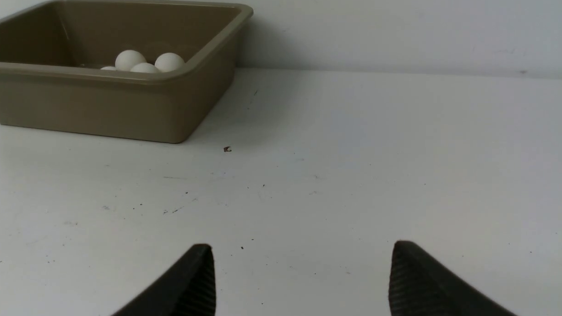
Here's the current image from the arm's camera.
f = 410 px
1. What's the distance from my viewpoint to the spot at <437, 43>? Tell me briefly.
The depth of the spot at <437, 43> is 0.547m.
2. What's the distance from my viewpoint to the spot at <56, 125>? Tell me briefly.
The depth of the spot at <56, 125> is 0.470m.
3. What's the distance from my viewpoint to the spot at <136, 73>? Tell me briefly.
The depth of the spot at <136, 73> is 0.386m.
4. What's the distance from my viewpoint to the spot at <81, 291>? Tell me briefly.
The depth of the spot at <81, 291> is 0.298m.
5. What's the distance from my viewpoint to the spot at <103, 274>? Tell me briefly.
The depth of the spot at <103, 274> is 0.310m.
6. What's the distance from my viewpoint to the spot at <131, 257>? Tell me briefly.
The depth of the spot at <131, 257> is 0.323m.
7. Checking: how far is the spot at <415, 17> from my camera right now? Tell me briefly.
The spot at <415, 17> has a depth from the camera of 0.534m.
